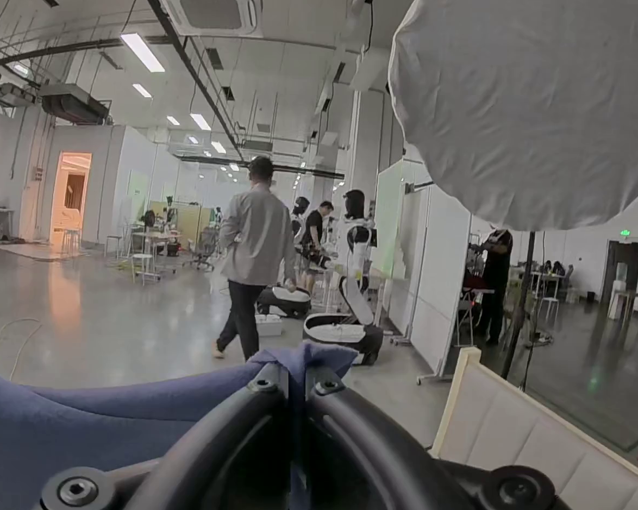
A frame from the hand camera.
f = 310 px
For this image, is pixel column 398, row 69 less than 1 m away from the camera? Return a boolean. True
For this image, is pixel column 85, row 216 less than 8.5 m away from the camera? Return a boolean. True
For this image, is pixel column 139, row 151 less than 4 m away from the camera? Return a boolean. False
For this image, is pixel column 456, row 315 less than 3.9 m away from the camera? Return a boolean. True
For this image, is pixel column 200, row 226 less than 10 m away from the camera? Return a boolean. True
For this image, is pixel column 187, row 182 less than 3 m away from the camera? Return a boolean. False
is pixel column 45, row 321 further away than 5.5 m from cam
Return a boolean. False
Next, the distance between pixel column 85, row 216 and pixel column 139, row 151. About 1.96 m apart.
